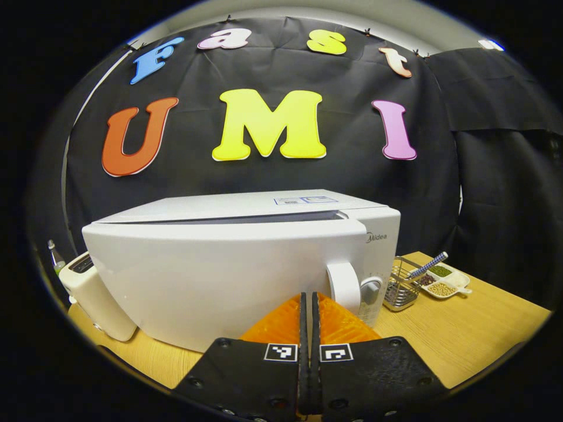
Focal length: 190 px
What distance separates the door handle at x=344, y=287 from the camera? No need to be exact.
~13 centimetres.
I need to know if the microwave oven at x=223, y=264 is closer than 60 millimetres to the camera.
No.
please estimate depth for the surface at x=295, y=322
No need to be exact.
~10 centimetres.
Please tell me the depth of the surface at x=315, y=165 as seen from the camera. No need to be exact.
~58 centimetres.
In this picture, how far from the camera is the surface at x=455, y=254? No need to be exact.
~58 centimetres.
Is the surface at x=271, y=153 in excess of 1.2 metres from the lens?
No.
